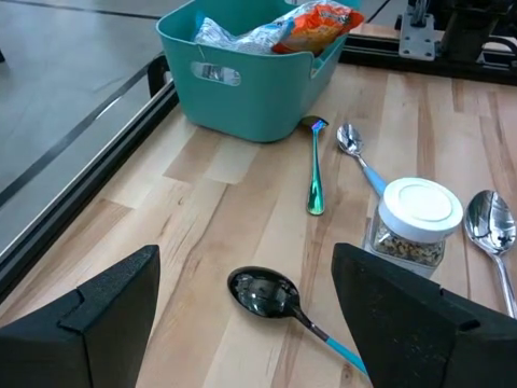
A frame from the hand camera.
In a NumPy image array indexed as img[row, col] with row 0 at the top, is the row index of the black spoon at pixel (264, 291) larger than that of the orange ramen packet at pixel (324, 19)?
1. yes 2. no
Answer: 1
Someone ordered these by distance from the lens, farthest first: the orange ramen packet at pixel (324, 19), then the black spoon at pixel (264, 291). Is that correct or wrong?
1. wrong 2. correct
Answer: 2
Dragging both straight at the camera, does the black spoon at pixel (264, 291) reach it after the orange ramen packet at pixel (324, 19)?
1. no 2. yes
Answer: 1
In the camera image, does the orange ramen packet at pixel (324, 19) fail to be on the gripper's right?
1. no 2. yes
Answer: 1
